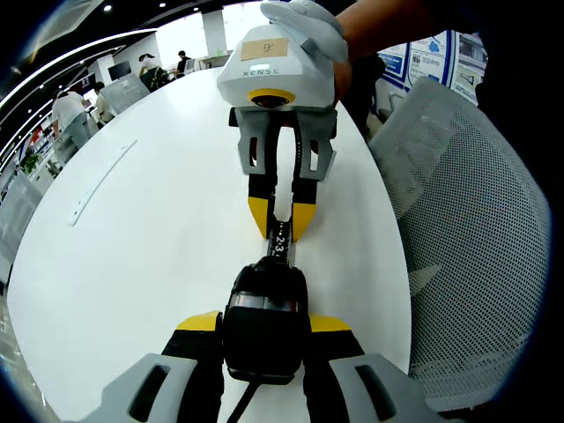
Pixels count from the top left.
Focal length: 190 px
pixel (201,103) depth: 50.6 cm
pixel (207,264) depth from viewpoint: 18.8 cm
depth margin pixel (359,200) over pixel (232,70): 15.7 cm
